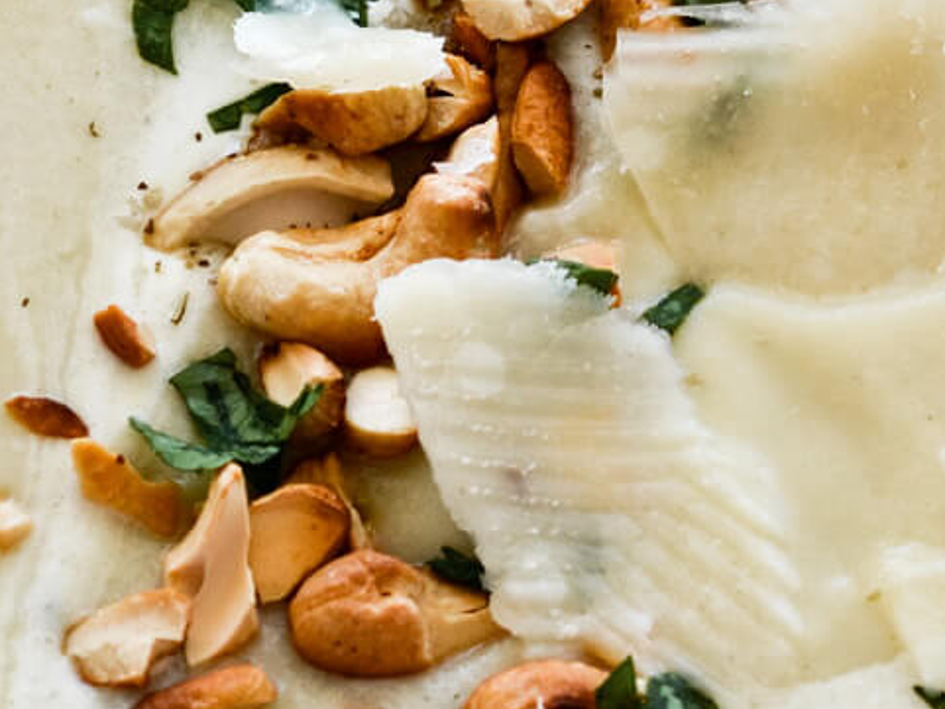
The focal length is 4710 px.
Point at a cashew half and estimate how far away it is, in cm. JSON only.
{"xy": [360, 258], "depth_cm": 40.6}
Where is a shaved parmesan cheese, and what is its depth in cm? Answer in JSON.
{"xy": [592, 474], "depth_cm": 39.8}
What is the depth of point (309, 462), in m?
0.402
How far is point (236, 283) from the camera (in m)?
0.405
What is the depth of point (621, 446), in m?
0.398
